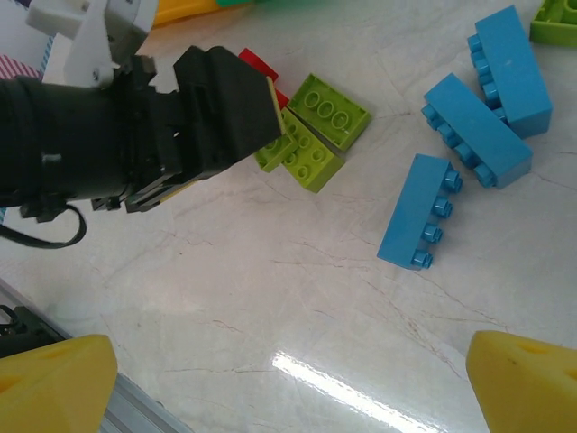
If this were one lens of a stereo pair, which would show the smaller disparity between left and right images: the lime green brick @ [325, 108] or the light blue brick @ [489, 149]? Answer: the lime green brick
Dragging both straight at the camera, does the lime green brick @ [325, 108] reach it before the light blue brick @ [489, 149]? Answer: no
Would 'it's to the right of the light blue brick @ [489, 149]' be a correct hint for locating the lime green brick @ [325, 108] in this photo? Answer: no
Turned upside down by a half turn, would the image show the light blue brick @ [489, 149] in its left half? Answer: yes
